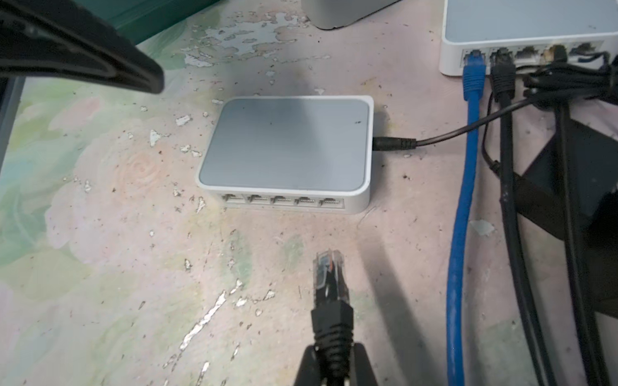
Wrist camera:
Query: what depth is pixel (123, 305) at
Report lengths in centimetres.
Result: The depth is 16.8 cm.
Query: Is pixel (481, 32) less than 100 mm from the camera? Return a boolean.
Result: False
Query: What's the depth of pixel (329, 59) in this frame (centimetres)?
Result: It's 23.6 cm away.
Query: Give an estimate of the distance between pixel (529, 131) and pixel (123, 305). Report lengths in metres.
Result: About 0.268 m, straight-line.
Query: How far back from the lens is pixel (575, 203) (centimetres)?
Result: About 11.7 cm from the camera.
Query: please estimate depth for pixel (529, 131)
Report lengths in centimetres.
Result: 17.1 cm from the camera.
